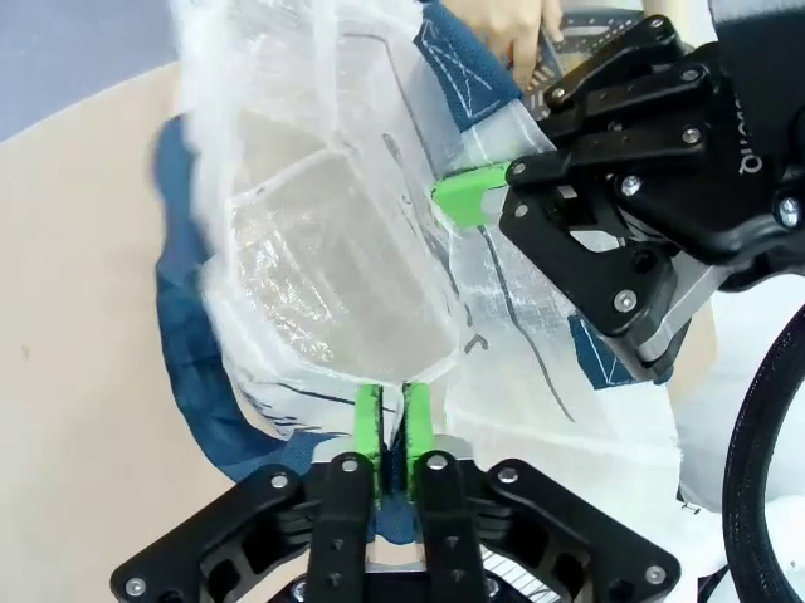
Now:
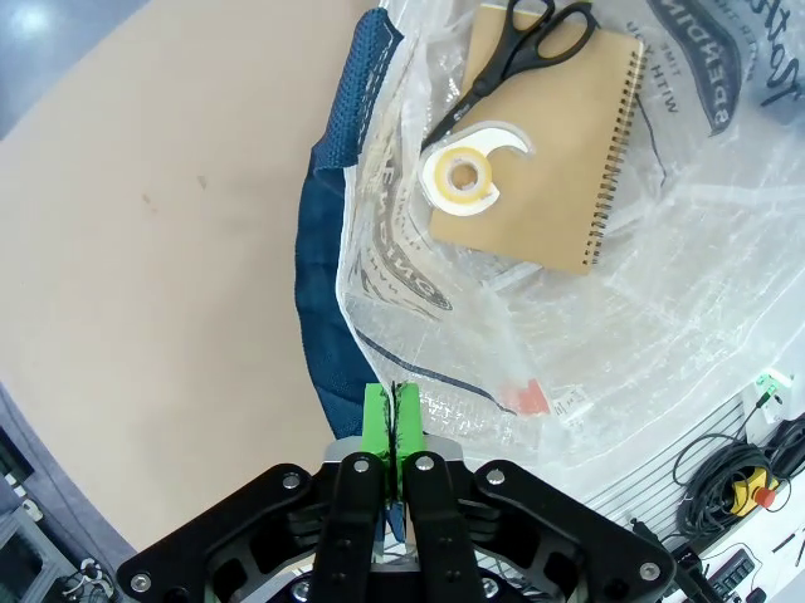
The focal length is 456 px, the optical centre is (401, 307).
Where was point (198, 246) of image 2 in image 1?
[19, 413]
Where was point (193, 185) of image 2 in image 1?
[17, 352]
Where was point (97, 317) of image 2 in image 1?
out of view
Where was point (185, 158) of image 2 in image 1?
[12, 324]
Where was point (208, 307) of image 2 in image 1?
[28, 470]
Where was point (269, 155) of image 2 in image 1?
[84, 338]
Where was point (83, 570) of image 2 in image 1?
out of view
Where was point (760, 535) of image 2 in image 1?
out of view
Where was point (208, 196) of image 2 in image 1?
[29, 367]
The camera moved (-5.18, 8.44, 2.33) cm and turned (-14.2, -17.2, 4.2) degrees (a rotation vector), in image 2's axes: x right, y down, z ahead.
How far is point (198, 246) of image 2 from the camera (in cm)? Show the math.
Same point in image 1: (19, 413)
Lens distortion: too large to triangulate
Depth by eye ~ 38.4 cm
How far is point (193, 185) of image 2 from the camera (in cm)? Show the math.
Same point in image 1: (17, 352)
Lens distortion: too large to triangulate
Depth by eye ~ 36.9 cm
